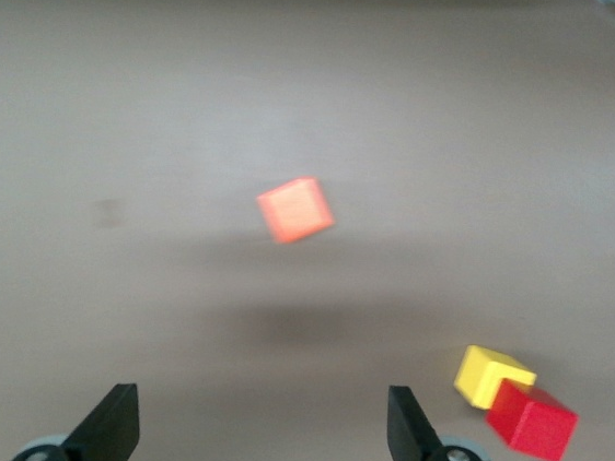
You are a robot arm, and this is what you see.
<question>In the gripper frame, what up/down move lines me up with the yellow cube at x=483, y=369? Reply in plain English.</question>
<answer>Move the gripper 10 cm down.</answer>
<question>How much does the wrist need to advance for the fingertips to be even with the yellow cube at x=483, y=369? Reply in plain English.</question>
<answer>Close to 26 cm.</answer>
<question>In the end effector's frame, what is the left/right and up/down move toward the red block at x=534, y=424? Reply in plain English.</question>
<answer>Move 23 cm right and 12 cm down.</answer>
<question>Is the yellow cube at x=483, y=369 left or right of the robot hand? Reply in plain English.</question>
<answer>My answer: right.</answer>
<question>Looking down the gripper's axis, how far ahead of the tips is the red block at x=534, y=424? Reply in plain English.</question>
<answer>That'd be 20 cm.</answer>
